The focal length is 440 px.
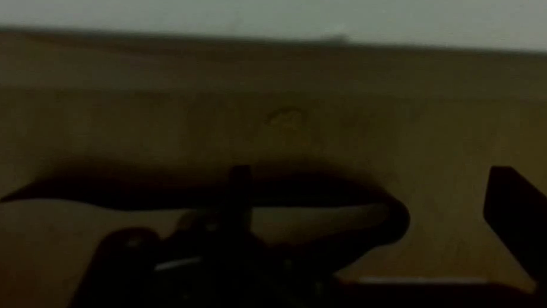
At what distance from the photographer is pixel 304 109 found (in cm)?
19.0

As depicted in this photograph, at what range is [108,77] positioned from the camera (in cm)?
9.1

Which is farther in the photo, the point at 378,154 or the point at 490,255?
the point at 490,255

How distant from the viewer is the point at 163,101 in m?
0.18

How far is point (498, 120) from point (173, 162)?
15.2 cm

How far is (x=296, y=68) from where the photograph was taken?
0.09 metres

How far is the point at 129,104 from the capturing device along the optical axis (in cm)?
18.0

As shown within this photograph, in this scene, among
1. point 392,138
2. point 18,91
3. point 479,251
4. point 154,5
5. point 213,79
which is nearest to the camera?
point 154,5

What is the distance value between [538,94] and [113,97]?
0.15m

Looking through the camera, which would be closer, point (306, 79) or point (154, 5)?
point (154, 5)

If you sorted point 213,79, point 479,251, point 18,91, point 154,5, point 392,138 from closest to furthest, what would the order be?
point 154,5
point 213,79
point 18,91
point 392,138
point 479,251

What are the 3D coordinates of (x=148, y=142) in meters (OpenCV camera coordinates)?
(-0.053, -0.005, 0.186)

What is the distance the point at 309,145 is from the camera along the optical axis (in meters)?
0.20

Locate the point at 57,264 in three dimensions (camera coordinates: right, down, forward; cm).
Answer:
(-9.3, 4.8, 19.5)

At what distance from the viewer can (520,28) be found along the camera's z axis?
6.8 cm

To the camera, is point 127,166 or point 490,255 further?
point 490,255

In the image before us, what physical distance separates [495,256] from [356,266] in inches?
2.95

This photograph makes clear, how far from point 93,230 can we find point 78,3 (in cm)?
15.1

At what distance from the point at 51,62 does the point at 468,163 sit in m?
0.19

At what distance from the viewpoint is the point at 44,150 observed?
18.1cm

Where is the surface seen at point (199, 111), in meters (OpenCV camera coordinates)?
(-0.031, -0.018, 0.185)

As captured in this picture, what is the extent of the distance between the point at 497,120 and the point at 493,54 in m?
0.15

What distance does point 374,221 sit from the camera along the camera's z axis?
0.683 ft
